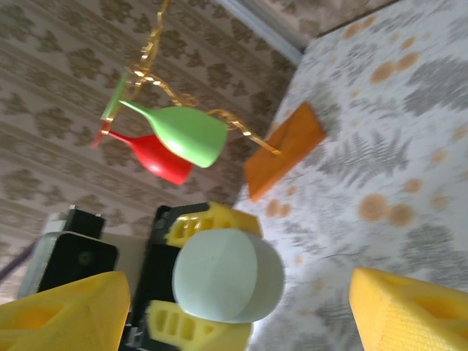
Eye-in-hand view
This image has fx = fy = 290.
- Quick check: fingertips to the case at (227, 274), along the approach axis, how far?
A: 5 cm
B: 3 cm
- B: 3 cm
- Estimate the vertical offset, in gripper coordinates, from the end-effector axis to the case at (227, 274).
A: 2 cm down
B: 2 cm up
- A: 2 cm down
